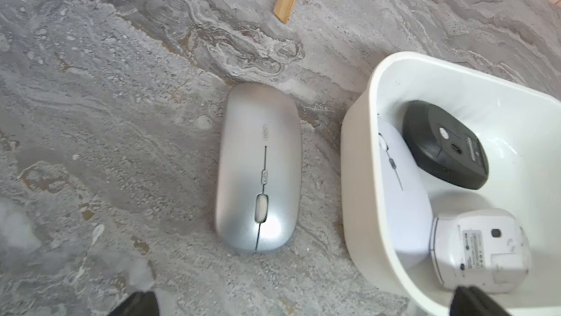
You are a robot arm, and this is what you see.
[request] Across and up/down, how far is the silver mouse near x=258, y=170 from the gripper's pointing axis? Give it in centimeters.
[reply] left 3.0 cm, down 2.7 cm
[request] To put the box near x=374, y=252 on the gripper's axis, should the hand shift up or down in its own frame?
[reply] down
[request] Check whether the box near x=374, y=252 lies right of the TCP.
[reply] yes
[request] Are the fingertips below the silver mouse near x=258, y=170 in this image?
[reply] yes
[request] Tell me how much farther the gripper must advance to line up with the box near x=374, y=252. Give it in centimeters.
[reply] around 6.8 cm
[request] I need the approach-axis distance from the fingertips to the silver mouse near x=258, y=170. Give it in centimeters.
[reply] around 10.2 cm
